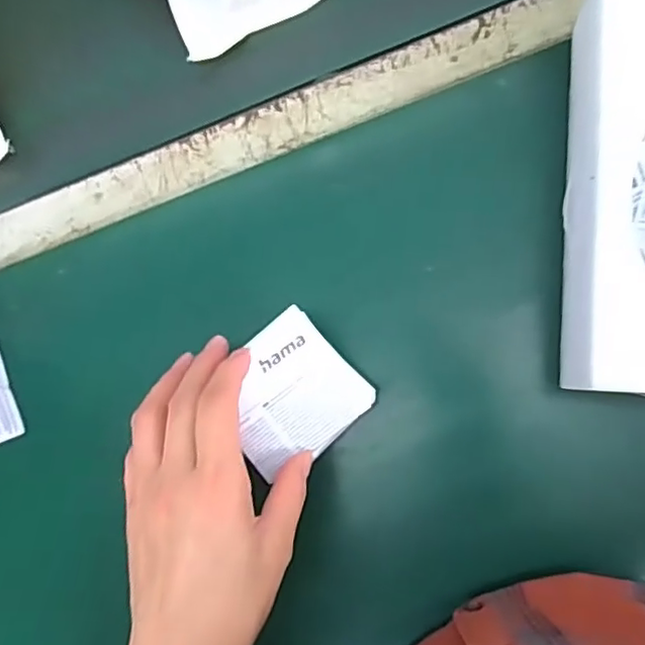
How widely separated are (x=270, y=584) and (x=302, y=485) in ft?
0.188

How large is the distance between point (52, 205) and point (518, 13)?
34.4cm

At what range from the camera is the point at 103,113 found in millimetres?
463

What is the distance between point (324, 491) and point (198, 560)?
0.164 meters

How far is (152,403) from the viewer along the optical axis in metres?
0.326

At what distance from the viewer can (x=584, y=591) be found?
0.321 metres

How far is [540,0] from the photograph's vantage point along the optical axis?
1.320 feet

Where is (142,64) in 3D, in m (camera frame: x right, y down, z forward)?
(-0.127, -0.185, 0.460)

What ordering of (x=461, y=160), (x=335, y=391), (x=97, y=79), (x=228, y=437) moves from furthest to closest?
(x=97, y=79)
(x=461, y=160)
(x=335, y=391)
(x=228, y=437)

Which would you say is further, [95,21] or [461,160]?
[95,21]

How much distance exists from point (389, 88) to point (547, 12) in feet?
0.378

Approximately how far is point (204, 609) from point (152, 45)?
1.255 ft

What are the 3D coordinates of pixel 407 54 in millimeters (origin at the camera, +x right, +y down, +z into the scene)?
(59, -180, 414)

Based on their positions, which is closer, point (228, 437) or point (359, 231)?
point (228, 437)

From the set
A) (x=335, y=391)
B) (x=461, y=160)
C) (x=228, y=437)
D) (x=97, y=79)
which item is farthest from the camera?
(x=97, y=79)

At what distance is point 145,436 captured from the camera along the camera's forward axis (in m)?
0.319

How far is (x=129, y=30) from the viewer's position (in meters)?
0.462

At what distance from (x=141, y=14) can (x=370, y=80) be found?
17.8 cm

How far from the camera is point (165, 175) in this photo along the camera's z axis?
437 millimetres

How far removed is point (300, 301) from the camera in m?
0.453

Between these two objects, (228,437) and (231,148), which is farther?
(231,148)

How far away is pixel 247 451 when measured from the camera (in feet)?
1.158

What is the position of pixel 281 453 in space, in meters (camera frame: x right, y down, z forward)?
(-0.022, 0.077, 0.357)
